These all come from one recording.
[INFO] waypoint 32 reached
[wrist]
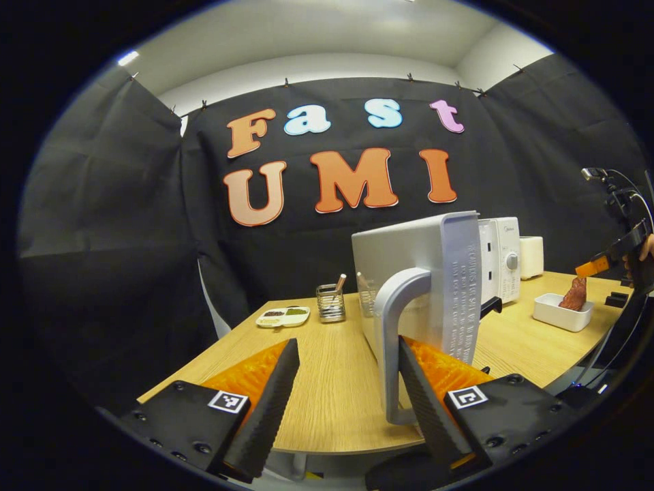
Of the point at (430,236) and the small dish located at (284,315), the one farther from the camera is the small dish located at (284,315).
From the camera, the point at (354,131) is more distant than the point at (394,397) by 83cm.
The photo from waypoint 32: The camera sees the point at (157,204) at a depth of 77cm.
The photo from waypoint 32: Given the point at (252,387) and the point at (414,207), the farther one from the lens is the point at (414,207).
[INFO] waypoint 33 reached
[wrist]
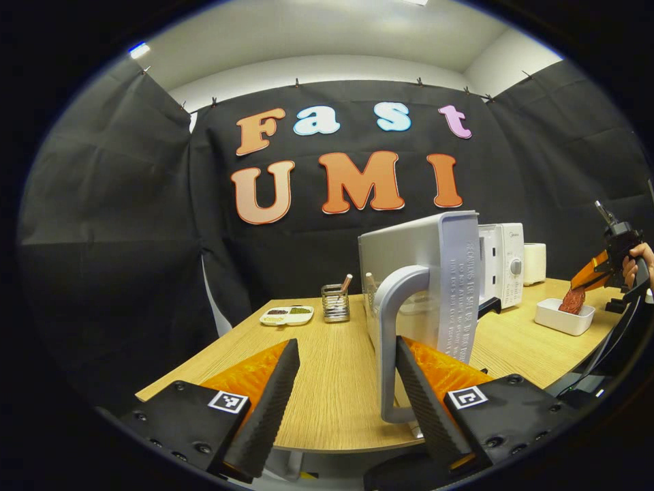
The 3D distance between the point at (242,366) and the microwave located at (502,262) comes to 58cm.
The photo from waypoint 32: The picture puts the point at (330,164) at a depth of 94cm.
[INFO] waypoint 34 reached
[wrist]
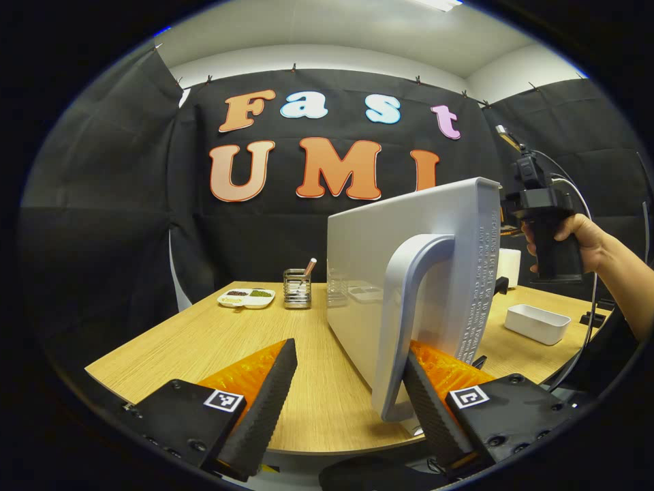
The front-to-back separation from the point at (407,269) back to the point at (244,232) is 81cm.
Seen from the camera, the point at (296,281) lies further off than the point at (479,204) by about 49cm.
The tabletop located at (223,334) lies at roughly 36cm from the camera.
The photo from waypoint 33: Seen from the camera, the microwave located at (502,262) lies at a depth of 42cm.
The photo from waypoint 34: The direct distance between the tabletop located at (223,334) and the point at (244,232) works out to 64cm.
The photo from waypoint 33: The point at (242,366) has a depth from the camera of 10cm.
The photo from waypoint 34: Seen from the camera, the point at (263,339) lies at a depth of 37cm.
